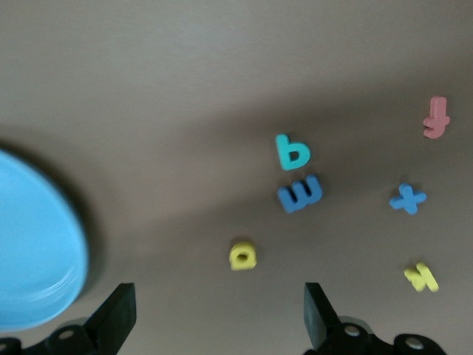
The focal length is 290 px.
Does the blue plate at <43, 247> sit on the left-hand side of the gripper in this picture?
Yes.
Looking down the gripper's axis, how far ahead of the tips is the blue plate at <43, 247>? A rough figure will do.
Around 4 inches.
